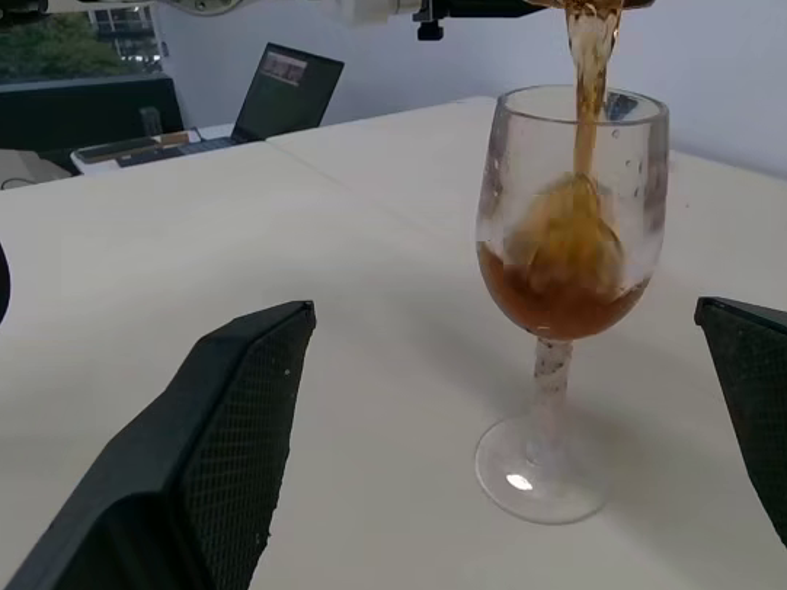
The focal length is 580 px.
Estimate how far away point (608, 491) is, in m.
0.268
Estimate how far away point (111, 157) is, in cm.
111.1
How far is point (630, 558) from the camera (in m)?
0.239
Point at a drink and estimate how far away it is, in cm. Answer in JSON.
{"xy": [554, 311], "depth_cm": 22.1}
